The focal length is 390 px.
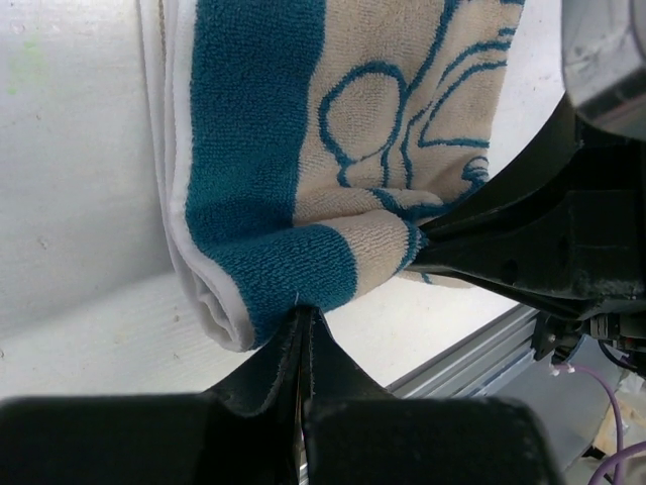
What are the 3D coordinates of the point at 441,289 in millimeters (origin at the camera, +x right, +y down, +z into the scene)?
(86, 33, 302)

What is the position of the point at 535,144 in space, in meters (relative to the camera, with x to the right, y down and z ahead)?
(0.061, -0.030, 0.115)

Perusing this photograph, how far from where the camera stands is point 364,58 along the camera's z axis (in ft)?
0.538

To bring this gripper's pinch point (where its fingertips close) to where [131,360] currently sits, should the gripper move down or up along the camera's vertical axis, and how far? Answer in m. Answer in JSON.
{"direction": "down", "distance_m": 0.027}

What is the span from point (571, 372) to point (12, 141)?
0.684 metres

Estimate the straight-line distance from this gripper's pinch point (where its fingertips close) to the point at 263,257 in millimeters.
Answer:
28

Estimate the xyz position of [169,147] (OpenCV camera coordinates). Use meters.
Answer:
(-0.059, -0.036, 0.143)

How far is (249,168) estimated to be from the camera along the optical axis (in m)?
0.153

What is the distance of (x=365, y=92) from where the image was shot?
0.561 feet

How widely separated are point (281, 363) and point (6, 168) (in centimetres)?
11.4

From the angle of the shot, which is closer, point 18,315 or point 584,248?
point 584,248

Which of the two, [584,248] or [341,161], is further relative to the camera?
[341,161]

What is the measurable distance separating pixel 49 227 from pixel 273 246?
0.081 meters

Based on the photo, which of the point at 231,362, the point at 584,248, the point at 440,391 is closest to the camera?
the point at 584,248

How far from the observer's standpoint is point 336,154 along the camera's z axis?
0.174 metres

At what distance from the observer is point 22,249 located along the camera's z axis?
0.137 m

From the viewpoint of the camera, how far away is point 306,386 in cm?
7.9

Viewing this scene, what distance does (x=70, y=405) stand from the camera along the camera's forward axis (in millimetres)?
33

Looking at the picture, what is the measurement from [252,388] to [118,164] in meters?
0.110

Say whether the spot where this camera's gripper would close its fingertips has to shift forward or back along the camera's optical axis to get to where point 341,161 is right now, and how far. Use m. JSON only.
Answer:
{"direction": "forward", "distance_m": 0.029}

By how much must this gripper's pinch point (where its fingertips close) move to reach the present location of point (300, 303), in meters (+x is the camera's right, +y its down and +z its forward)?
(-0.002, -0.004, -0.011)

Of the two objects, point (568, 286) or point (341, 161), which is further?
point (341, 161)

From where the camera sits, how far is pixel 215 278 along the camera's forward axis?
0.128 m

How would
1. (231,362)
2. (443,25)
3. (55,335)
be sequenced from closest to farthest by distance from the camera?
(55,335), (443,25), (231,362)

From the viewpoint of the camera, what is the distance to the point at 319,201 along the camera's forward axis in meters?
0.173

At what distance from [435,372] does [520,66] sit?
248 mm
